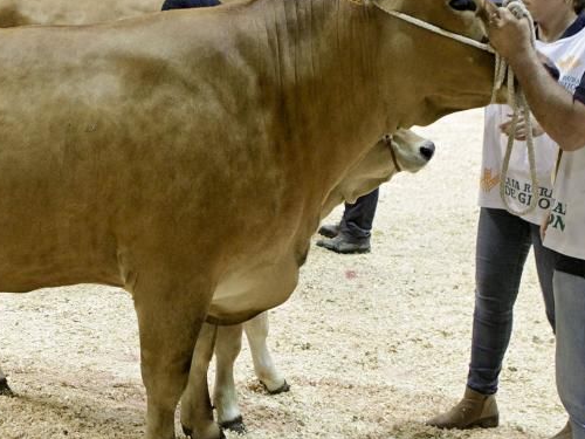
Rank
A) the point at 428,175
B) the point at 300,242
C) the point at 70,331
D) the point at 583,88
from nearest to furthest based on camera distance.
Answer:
the point at 583,88
the point at 300,242
the point at 70,331
the point at 428,175

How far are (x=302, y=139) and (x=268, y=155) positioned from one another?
17 centimetres

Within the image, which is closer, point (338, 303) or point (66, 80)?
point (66, 80)

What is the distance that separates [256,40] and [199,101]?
34 cm

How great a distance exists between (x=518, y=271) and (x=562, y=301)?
3.30 feet

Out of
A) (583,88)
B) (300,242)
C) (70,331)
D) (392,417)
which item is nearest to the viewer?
(583,88)

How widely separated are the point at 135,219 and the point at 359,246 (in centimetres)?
414

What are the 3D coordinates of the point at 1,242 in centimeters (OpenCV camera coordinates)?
(-101, 8, 311)

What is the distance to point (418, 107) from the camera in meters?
3.28

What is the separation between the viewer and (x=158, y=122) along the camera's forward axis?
305 centimetres

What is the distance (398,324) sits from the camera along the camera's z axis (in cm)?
557

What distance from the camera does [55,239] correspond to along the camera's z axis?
3.11 meters

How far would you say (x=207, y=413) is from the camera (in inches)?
148

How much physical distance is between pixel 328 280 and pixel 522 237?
2559mm

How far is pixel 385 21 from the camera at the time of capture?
3164mm

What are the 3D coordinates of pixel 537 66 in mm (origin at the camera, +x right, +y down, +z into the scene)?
(708, -447, 2754)

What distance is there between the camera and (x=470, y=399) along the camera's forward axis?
4187mm

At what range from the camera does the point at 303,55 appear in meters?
3.26

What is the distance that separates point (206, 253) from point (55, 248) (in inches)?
20.9

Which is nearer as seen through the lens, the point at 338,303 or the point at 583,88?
the point at 583,88

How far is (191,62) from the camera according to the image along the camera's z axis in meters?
3.17

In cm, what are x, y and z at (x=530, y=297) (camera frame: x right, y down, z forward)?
(153, 51, 614)

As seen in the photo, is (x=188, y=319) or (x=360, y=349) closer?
(x=188, y=319)
